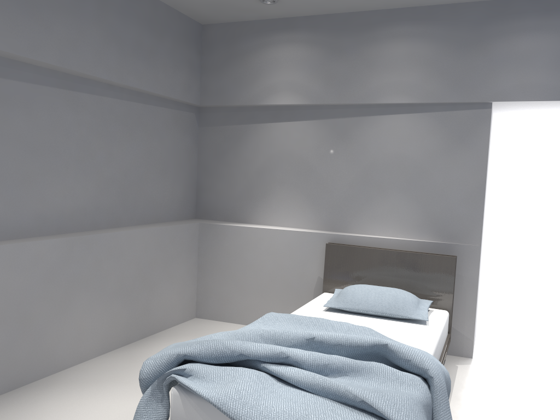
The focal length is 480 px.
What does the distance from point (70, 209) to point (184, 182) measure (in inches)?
53.6

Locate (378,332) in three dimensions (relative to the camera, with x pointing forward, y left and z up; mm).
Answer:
(2881, -583, -729)

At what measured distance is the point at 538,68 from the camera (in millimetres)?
3529

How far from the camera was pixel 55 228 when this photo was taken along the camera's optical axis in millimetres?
3304

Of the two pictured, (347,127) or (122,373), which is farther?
(347,127)

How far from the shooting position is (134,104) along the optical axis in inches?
154

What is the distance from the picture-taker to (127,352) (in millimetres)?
3632

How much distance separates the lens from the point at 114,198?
3792 millimetres

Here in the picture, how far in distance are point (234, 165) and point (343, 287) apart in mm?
1570

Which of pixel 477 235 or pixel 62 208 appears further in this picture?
pixel 477 235

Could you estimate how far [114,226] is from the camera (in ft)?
12.5

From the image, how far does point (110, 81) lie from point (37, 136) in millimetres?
700

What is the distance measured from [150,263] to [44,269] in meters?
0.98

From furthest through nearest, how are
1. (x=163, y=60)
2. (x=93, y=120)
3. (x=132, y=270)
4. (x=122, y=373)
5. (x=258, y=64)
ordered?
(x=258, y=64), (x=163, y=60), (x=132, y=270), (x=93, y=120), (x=122, y=373)

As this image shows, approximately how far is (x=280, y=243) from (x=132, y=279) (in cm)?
128

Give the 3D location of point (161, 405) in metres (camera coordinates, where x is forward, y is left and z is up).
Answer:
(2.20, 0.54, -0.89)

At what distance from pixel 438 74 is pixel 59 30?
107 inches

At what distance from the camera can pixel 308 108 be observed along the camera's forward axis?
4290 millimetres

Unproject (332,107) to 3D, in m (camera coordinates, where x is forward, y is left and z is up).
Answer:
(4.20, -0.46, 0.89)

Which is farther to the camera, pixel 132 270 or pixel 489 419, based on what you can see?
pixel 132 270

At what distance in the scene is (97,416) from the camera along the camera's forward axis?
2.69 meters

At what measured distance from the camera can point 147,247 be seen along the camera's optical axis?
3904mm

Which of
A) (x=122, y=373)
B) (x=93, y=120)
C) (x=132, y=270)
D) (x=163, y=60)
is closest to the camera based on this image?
(x=122, y=373)
